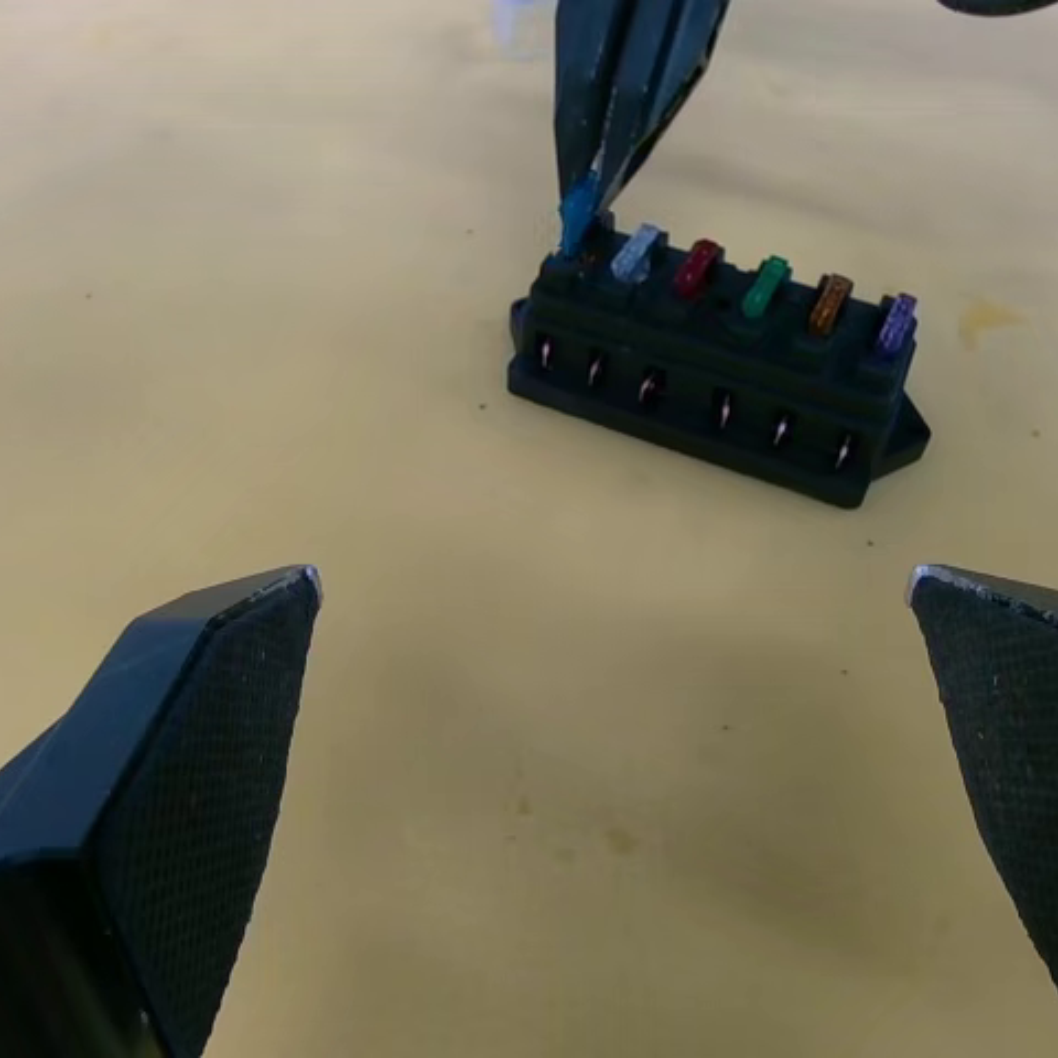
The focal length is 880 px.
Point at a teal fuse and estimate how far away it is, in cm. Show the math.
Pixel: (776, 270)
Opposite edges: (745, 313), (784, 259)
Size in pixels = √((784 - 745)² + (313 - 259)²) = 67 px
Real size ≈ 1.6 cm
Distance = focal length · real size / size in pixels = 880 · 1.6 / 67 = 21.0 cm
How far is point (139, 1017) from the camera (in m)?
0.062
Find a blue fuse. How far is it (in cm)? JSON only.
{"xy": [633, 258], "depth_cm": 21.0}
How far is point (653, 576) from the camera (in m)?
0.195
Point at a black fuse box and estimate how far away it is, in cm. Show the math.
Pixel: (781, 397)
Opposite edges: (531, 287), (923, 421)
Size in pixels = √((923 - 531)² + (421 - 287)²) = 414 px
Real size ≈ 10.4 cm
Distance = focal length · real size / size in pixels = 880 · 10.4 / 414 = 22.1 cm
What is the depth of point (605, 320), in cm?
21.1
